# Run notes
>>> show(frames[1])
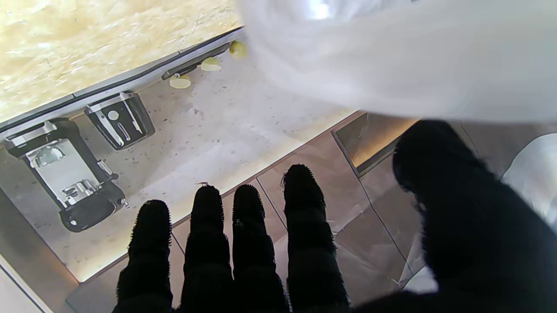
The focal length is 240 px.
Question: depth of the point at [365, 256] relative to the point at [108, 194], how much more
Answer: 124 millimeters

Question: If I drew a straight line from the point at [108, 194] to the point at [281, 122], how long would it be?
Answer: 412 millimeters

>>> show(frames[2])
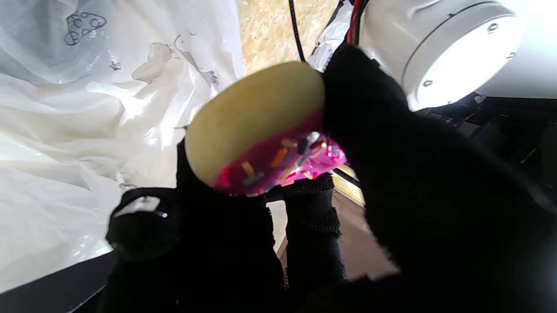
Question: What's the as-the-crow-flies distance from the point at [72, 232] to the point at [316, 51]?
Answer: 780 millimeters

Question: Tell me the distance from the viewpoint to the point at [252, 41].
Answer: 426 millimeters

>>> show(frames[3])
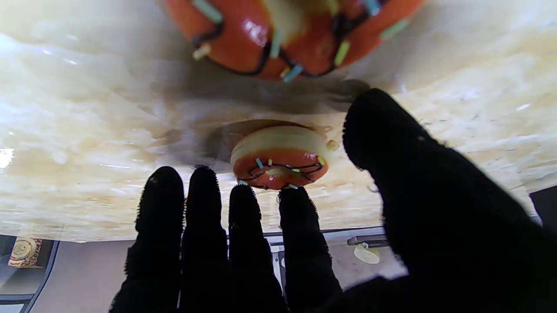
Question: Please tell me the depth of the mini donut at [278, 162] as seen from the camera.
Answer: 102 millimeters

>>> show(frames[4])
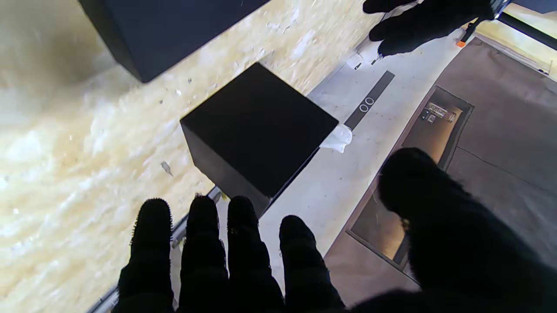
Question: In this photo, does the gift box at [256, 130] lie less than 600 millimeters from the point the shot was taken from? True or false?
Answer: true

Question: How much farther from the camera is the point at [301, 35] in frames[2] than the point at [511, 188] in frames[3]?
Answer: 367 millimeters

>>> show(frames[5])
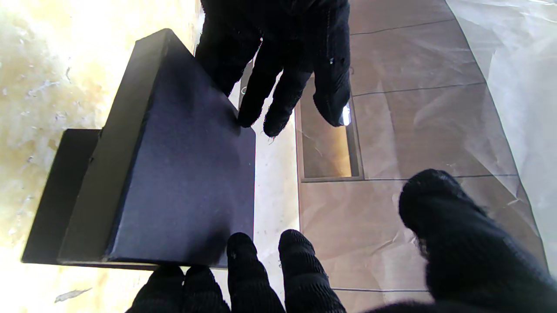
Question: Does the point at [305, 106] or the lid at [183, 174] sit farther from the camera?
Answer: the point at [305, 106]

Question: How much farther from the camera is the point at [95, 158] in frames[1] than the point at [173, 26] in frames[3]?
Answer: 435 millimeters

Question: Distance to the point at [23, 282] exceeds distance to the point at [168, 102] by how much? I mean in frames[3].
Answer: 375 millimeters

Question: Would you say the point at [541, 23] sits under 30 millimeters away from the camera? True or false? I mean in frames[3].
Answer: false

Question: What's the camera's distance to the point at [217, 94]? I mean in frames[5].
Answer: 199 millimeters

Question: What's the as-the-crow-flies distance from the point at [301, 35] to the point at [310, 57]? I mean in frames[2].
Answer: 162 millimeters

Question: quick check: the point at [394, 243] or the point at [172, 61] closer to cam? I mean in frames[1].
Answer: the point at [172, 61]

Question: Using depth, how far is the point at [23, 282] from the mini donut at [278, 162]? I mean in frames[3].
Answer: 663 millimeters

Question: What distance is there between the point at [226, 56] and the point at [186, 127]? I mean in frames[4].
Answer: 96 millimeters

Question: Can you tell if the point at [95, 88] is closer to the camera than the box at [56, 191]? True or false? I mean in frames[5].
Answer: false

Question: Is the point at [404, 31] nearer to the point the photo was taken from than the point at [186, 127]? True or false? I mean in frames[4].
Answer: true

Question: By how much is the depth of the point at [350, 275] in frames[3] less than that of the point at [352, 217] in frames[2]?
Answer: 554 millimeters

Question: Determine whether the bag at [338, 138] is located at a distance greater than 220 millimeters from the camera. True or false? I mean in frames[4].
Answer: true

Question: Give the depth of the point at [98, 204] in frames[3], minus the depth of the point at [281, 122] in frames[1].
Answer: -364 millimeters

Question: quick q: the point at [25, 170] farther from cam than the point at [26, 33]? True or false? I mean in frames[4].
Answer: true

